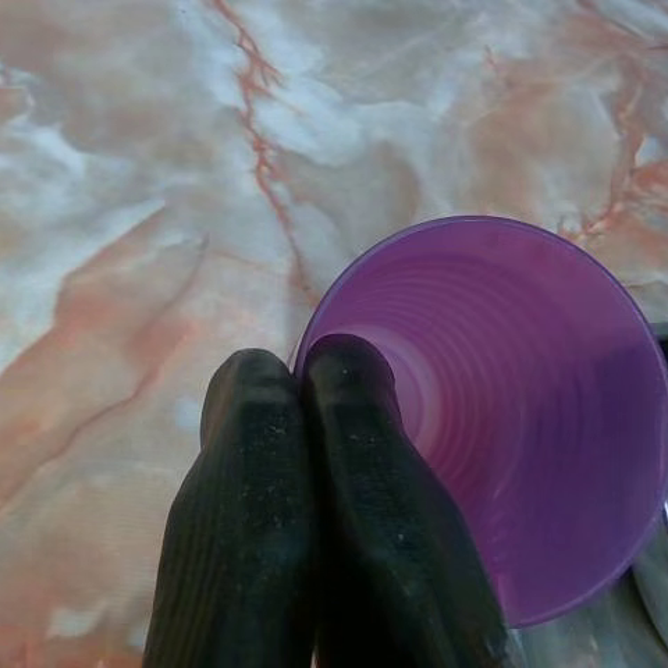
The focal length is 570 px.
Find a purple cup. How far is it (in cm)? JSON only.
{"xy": [533, 386], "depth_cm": 14.1}
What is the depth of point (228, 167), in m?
0.248
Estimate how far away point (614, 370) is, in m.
0.119
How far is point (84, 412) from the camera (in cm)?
18.4
